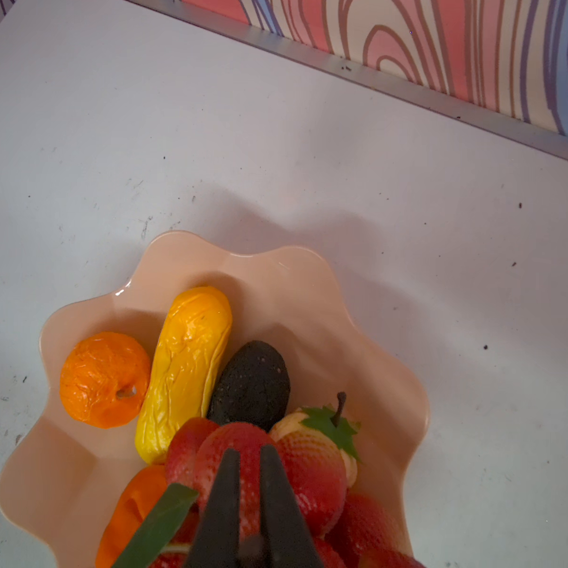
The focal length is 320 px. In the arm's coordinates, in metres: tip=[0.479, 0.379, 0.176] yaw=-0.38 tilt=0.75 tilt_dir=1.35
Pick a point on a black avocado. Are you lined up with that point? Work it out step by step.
Black avocado: at (251, 384)
Spot straight below the gripper: (269, 417)
Gap right in the picture: about -0.011 m
Gap up in the picture: about 0.018 m
Picture right, in the arm's axes = (cos(yaw), sin(yaw)) = (cos(-0.38), sin(-0.38)) = (0.929, -0.371)
Picture up, in the arm's axes = (-sin(yaw), cos(yaw)) = (0.371, 0.929)
Move = gap right * picture right + gap up * picture up = -0.011 * (0.929, -0.371) + 0.018 * (0.371, 0.929) = (-0.004, 0.021) m
Target = tip + move = (0.479, 0.379) + (-0.004, 0.021) = (0.475, 0.400) m
Distance to move = sqrt((-0.004)^2 + 0.021^2) = 0.021 m
Lined up (within 0.02 m)? 0.021 >= 0.02, so no
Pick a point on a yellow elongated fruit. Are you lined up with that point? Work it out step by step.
Yellow elongated fruit: at (184, 369)
Spot straight below the gripper: (269, 417)
Gap right in the picture: about -0.054 m
Gap up in the picture: about 0.028 m
Picture right, in the arm's axes = (cos(yaw), sin(yaw)) = (cos(-0.38), sin(-0.38)) = (0.929, -0.371)
Picture up, in the arm's axes = (-sin(yaw), cos(yaw)) = (0.371, 0.929)
Move = gap right * picture right + gap up * picture up = -0.054 * (0.929, -0.371) + 0.028 * (0.371, 0.929) = (-0.040, 0.046) m
Target = tip + move = (0.479, 0.379) + (-0.040, 0.046) = (0.439, 0.425) m
Distance to move = sqrt((-0.040)^2 + 0.046^2) = 0.061 m
Lined up (within 0.02 m)? 0.061 >= 0.02, so no
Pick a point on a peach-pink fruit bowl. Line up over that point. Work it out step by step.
Peach-pink fruit bowl: at (276, 279)
Spot straight below the gripper: (269, 417)
Gap right in the picture: about 0.007 m
Gap up in the picture: about 0.085 m
Picture right, in the arm's axes = (cos(yaw), sin(yaw)) = (cos(-0.38), sin(-0.38)) = (0.929, -0.371)
Picture up, in the arm's axes = (-sin(yaw), cos(yaw)) = (0.371, 0.929)
Move = gap right * picture right + gap up * picture up = 0.007 * (0.929, -0.371) + 0.085 * (0.371, 0.929) = (0.038, 0.076) m
Target = tip + move = (0.479, 0.379) + (0.038, 0.076) = (0.517, 0.455) m
Distance to move = sqrt(0.038^2 + 0.076^2) = 0.085 m
Lined up already (within 0.02 m)? 0.085 >= 0.02, so no
